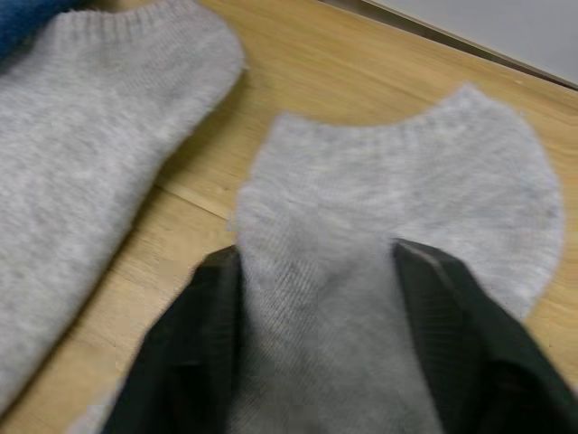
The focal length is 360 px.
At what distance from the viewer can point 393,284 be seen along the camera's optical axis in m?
0.092

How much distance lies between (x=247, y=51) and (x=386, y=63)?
5.3 centimetres

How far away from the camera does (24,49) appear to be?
4.55 inches

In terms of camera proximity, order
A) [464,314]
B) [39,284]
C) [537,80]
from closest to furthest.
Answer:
[464,314] → [39,284] → [537,80]

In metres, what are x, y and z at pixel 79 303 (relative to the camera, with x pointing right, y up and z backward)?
(-0.058, -0.025, -0.095)

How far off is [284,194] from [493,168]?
0.207ft

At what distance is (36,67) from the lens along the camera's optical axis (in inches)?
4.50

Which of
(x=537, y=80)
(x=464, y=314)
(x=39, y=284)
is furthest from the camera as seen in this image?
(x=537, y=80)

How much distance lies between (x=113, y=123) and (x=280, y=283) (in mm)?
72

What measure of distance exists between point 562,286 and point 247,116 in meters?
0.113

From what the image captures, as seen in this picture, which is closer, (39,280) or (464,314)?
(464,314)

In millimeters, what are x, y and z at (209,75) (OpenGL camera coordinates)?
(-26, 45, -114)

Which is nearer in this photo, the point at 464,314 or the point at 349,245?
the point at 464,314

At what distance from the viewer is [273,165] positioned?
0.361ft

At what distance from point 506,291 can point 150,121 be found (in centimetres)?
11.3

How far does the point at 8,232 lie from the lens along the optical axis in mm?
93

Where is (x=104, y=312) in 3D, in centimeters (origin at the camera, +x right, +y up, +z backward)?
(-5.3, -2.8, -9.9)

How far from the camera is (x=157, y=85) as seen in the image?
0.373 ft

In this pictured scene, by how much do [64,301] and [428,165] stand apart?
4.38 inches

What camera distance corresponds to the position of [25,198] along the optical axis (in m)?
0.097

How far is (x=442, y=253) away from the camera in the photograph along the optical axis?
0.082 meters

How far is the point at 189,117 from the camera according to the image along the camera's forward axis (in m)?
0.107

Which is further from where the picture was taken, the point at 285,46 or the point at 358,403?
the point at 285,46
